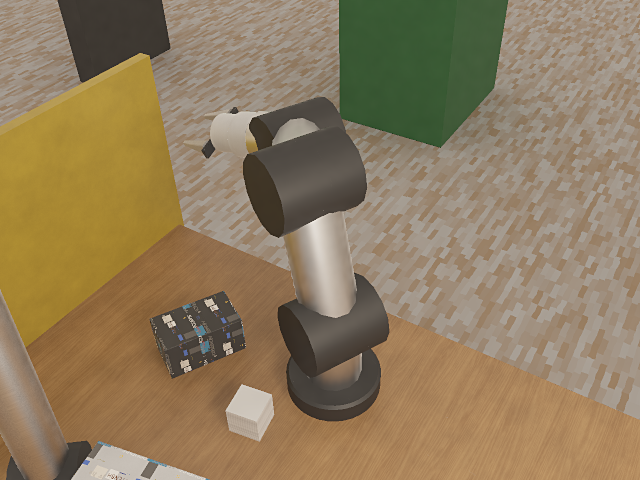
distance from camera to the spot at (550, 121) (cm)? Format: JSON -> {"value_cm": 291.0}
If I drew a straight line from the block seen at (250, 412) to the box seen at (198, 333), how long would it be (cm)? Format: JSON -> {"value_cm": 15.2}
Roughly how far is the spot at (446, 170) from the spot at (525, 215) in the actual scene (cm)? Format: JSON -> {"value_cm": 39.0}
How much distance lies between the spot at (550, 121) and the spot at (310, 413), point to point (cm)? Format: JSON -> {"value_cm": 238.7}
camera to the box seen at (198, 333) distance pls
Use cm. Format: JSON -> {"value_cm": 95.2}
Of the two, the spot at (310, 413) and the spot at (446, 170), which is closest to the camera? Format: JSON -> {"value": "spot at (310, 413)"}
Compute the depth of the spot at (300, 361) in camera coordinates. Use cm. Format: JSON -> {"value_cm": 87.0}
